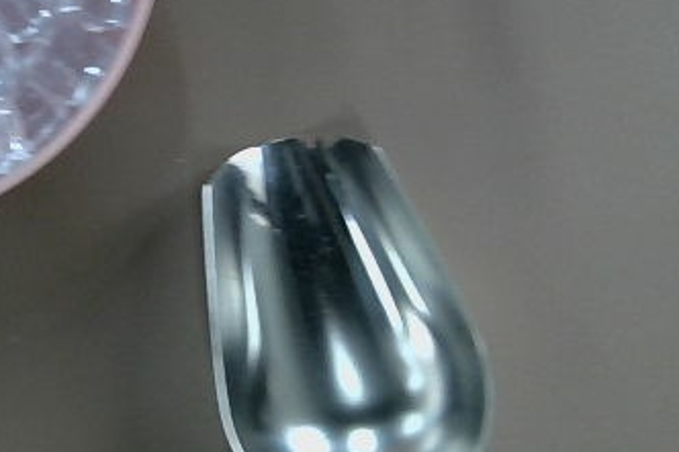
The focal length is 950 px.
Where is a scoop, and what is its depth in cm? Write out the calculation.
Pixel: (348, 356)
Endpoints: (226, 431), (488, 400)
Span in the image = sqrt((488 - 226)^2 + (431 - 400)^2) = 264 px
Physical span: about 10.1 cm
Distance from the camera = focal length * physical span / span in the image = 950 * 10.1 / 264 = 36.3 cm
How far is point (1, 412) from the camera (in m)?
0.39
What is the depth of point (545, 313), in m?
0.39
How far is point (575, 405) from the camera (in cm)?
38.9
